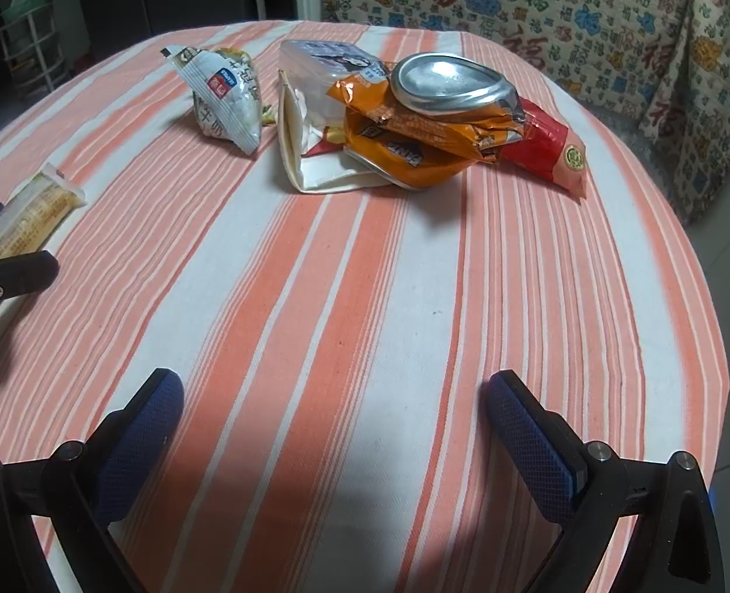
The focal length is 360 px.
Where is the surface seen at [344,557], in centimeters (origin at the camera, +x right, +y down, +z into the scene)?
(-0.4, 7.5, 8.4)

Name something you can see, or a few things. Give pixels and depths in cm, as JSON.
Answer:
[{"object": "squashed can", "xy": [448, 80], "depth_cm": 12.7}, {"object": "white carton", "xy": [312, 159], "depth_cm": 17.3}]

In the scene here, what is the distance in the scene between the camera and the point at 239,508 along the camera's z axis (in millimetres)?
89

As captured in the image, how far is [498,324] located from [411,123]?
8.7cm

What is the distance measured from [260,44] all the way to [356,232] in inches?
11.43

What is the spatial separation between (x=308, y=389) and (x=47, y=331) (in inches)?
4.75

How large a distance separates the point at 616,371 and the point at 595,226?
0.262 feet

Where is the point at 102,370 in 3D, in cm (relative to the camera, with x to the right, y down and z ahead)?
(-9.7, 3.0, 10.7)

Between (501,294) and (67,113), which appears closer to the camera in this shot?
(501,294)

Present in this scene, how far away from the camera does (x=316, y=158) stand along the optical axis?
174mm

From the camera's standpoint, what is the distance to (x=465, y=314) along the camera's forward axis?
131 millimetres

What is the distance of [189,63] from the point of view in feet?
0.50

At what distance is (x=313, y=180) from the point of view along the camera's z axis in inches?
6.48

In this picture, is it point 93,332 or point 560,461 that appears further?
point 93,332

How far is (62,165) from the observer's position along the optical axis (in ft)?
0.59

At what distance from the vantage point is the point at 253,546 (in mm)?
83

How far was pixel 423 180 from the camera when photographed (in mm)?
156

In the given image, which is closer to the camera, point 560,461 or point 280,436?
point 560,461
